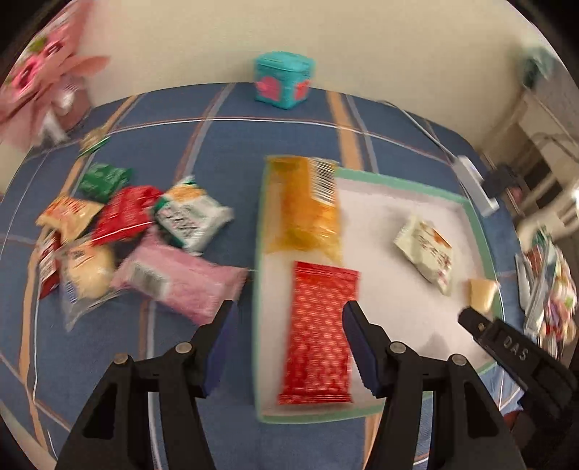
point (289, 134) vs point (338, 289) depth delta:
3.6 inches.
point (266, 128) depth:
11.0 inches.
point (315, 136) camera range:
11.0 inches.
spatial distance point (417, 164) to point (159, 78):
20.9 inches.
measured depth of point (159, 78):
12.0 inches.
